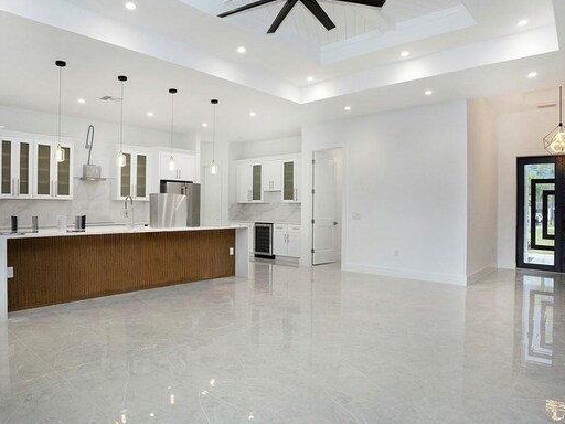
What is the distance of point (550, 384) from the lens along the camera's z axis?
289 cm

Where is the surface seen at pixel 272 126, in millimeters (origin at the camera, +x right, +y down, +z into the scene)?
(-239, -1875, 8689)

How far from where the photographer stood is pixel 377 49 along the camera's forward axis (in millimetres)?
5289

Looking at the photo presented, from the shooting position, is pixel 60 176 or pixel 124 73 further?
pixel 60 176

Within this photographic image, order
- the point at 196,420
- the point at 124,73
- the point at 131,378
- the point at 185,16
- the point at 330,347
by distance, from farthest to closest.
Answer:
the point at 124,73, the point at 185,16, the point at 330,347, the point at 131,378, the point at 196,420

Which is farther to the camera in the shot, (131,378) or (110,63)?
(110,63)

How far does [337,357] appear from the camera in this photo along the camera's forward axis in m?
3.28

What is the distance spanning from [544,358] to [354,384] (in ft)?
5.82

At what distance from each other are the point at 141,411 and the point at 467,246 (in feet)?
18.7

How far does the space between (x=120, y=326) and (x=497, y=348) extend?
354 centimetres

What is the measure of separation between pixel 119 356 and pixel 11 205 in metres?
5.12

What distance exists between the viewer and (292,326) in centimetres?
409

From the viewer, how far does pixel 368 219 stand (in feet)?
24.9

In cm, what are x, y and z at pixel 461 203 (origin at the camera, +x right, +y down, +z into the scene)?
(288, -14, 655)

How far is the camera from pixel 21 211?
687cm

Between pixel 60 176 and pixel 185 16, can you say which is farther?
pixel 60 176

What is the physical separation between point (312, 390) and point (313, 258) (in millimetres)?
5920

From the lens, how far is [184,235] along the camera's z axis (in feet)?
19.8

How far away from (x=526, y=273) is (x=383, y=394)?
6.50m

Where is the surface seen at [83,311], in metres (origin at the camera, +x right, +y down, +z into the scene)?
(-2.29, 1.15, 4.47)

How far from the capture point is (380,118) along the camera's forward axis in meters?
7.44

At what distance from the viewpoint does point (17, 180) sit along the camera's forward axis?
21.4ft

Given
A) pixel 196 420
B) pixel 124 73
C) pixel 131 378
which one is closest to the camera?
pixel 196 420
